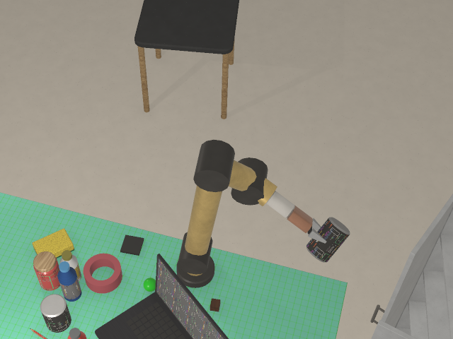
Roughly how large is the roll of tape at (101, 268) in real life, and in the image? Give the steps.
Physical size ≈ 12.4 cm
Opposite edges: (99, 253), (106, 292)
Size in the image = √((106 - 99)² + (292 - 253)²) = 40 px
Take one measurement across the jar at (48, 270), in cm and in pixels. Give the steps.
Physical size ≈ 6.7 cm
Opposite edges: (36, 275), (58, 267)
Size in the image = √((58 - 36)² + (275 - 267)²) = 23 px
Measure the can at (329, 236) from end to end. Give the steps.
Physical size ≈ 11.9 cm
Opposite edges: (314, 256), (341, 223)
Size in the image = √((341 - 314)² + (256 - 223)²) = 43 px
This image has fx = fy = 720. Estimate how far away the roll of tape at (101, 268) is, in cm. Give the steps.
Distance from the camera = focal length · physical size / size in the image = 720 · 12.4 / 40 = 223.2 cm
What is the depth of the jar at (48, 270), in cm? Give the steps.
Distance from the camera = focal length · physical size / size in the image = 720 · 6.7 / 23 = 209.7 cm
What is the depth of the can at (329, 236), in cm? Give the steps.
Distance from the camera = focal length · physical size / size in the image = 720 · 11.9 / 43 = 199.3 cm
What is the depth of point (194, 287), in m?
2.232
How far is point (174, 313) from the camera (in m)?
2.151
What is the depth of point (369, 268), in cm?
303.0
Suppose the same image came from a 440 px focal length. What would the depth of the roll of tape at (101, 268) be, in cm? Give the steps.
Distance from the camera = focal length · physical size / size in the image = 440 · 12.4 / 40 = 136.4 cm
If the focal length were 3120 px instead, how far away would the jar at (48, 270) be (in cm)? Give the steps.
Distance from the camera = focal length · physical size / size in the image = 3120 · 6.7 / 23 = 908.9 cm
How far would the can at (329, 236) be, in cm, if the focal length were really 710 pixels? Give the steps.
Distance from the camera = focal length · physical size / size in the image = 710 · 11.9 / 43 = 196.5 cm
